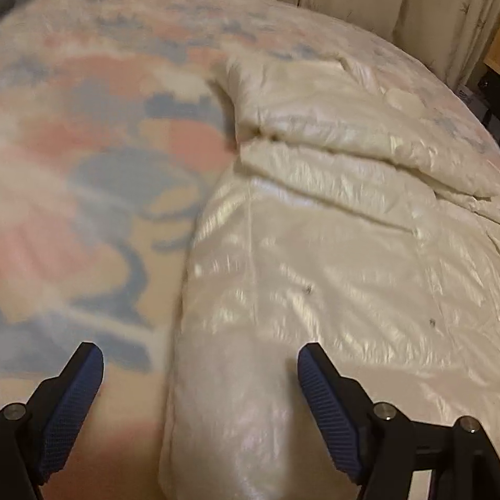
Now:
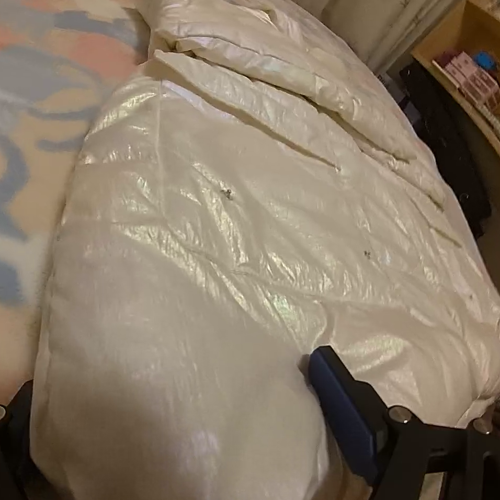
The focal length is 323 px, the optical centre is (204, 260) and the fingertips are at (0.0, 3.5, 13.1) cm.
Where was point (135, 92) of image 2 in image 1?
[229, 196]
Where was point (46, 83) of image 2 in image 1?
[150, 185]
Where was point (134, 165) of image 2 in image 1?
[232, 276]
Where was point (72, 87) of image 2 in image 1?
[173, 186]
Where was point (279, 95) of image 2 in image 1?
[358, 164]
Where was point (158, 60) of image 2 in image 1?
[244, 162]
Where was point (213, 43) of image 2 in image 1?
[291, 127]
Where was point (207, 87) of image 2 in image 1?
[289, 180]
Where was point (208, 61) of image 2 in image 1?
[290, 144]
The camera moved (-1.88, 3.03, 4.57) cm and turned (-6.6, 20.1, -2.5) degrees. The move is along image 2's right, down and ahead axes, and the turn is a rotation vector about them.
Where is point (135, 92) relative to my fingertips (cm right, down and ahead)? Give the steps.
Same point in image 1: (229, 196)
Lens distortion: too large to triangulate
Estimated depth ~ 18.0 cm
Right of the camera ~ -4.3 cm
Down from the camera ~ -10.6 cm
Offset = (right, down, depth) - fingertips = (-4.3, -10.6, 18.0) - (0.0, 3.5, 13.1) = (-4.3, -14.1, 4.9) cm
Between the fingers? no
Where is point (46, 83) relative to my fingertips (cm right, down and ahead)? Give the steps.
Same point in image 1: (150, 185)
Lens distortion: too large to triangulate
Estimated depth ~ 19.9 cm
Right of the camera ~ -12.2 cm
Down from the camera ~ -13.6 cm
Offset = (right, down, depth) - fingertips = (-12.2, -13.6, 19.9) - (0.0, 3.5, 13.1) = (-12.2, -17.1, 6.8) cm
Between the fingers? no
